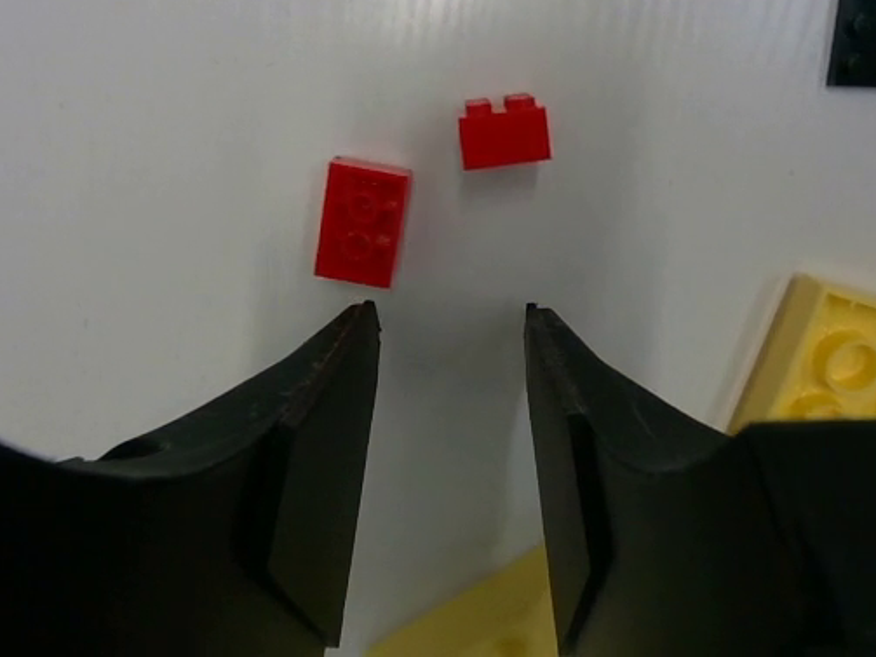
Query: Once the picture is given a quarter turn to the right, is the yellow brick @ (847, 352) positioned lower or higher than the red lego @ (366, 194)?
Result: Lower
Query: Counting pixel columns from the left edge, does the red lego @ (366, 194) sit in a lower-numbered column than the yellow brick @ (847, 352)?
Result: Yes
